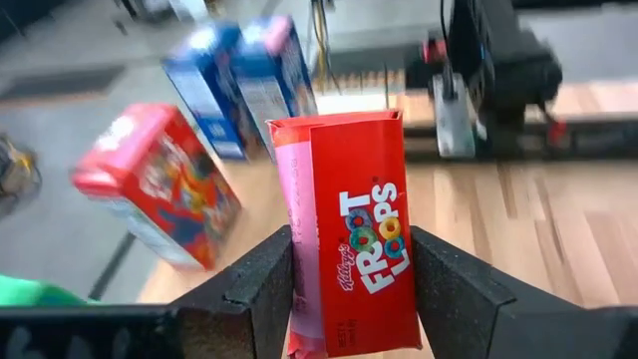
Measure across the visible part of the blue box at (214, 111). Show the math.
Actual span ≈ 12.7 cm
Opposite edges: (198, 30), (223, 157)
Apparent span = √((223 - 198)² + (157 - 30)²) = 129 px
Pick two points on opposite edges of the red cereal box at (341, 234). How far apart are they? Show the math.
Actual span ≈ 3.3 cm
Opposite edges: (293, 239), (408, 229)
Apparent span = √((408 - 293)² + (239 - 229)²) = 115 px
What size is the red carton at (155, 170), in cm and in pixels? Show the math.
Actual span ≈ 12.1 cm
Opposite edges: (106, 131), (227, 229)
Apparent span = √((227 - 106)² + (229 - 131)²) = 156 px
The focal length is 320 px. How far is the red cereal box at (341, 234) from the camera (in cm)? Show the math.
Distance = focal length · actual span / apparent span = 320 · 3.3 / 115 = 9.2 cm
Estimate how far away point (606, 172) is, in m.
0.424
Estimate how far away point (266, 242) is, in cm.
9.0
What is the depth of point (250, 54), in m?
0.255
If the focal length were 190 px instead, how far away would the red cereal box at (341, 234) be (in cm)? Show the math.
Distance = focal length · actual span / apparent span = 190 · 3.3 / 115 = 5.5 cm
